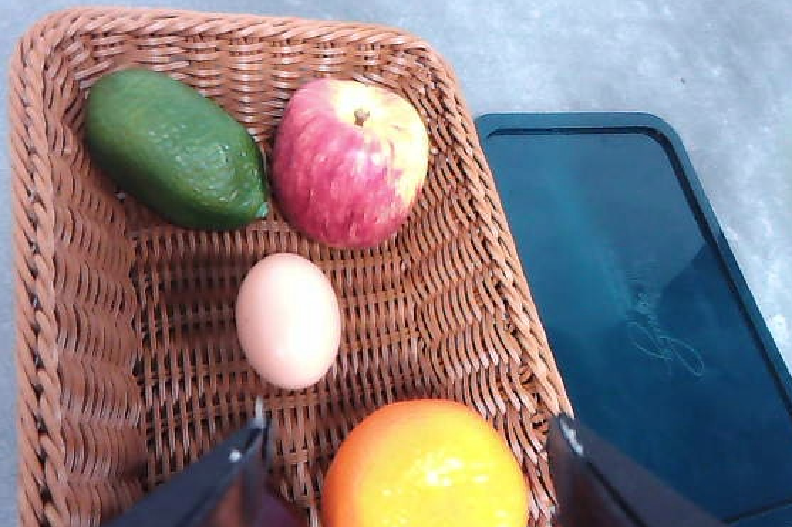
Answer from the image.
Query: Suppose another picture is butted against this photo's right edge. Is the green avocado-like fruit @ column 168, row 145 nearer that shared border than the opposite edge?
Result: No
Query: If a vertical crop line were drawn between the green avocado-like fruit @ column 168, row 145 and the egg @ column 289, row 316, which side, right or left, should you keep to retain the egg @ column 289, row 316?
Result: Right
